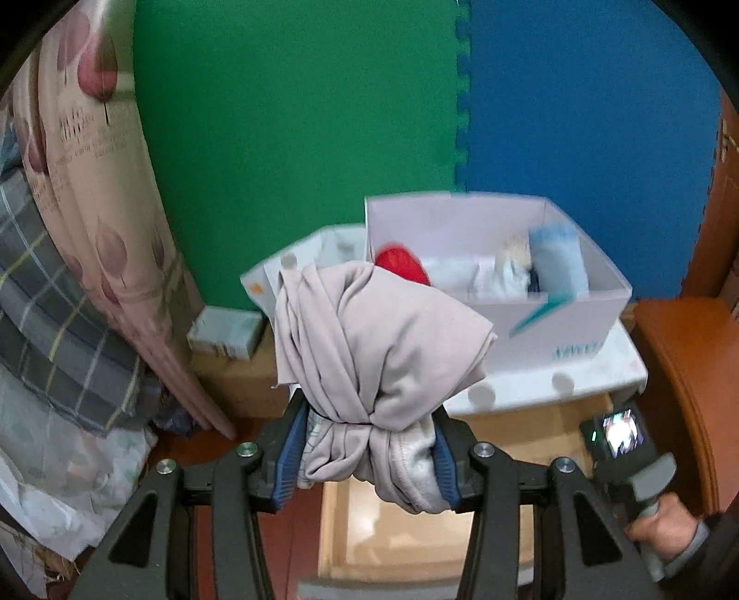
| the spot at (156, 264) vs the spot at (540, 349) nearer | The spot at (540, 349) |
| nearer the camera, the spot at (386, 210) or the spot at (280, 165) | The spot at (386, 210) |
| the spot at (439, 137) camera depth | 0.435 m |
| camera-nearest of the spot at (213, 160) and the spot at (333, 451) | The spot at (333, 451) |
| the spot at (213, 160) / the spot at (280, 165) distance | 0.145 m |
